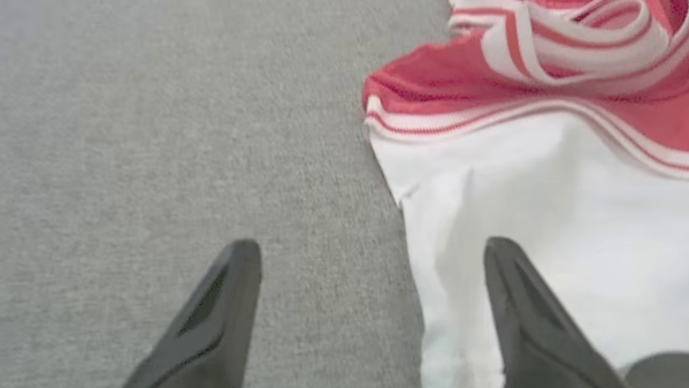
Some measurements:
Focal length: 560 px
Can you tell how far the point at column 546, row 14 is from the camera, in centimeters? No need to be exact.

18 cm

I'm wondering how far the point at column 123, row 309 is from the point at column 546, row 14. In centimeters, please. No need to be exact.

15 cm

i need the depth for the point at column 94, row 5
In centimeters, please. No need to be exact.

29 cm

